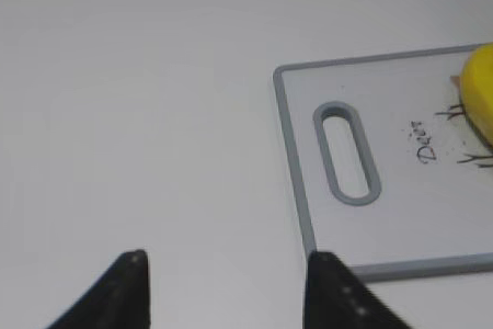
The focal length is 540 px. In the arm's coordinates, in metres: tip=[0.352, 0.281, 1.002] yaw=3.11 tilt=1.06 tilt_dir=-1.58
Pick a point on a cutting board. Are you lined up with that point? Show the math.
Cutting board: pixel (402, 191)
Spot straight below the gripper: below the picture
Error right in the picture ≈ 0.131 m
Error up in the picture ≈ 0.191 m
Picture right, in the arm's axes = (cos(yaw), sin(yaw)) = (cos(3.11), sin(3.11)) = (-1.000, 0.032)
Picture up, in the arm's axes = (-sin(yaw), cos(yaw)) = (-0.032, -1.000)
Move = error right × picture right + error up × picture up = 0.131 × (-1.000, 0.032) + 0.191 × (-0.032, -1.000) = (-0.137, -0.187) m
New position = tip + move = (0.352, 0.281) + (-0.137, -0.187) = (0.215, 0.094) m
Length of the move = √((-0.137)² + (-0.187)²) = 0.232 m
Lined up (within 0.02 m)? 0.232 ≥ 0.02, so no
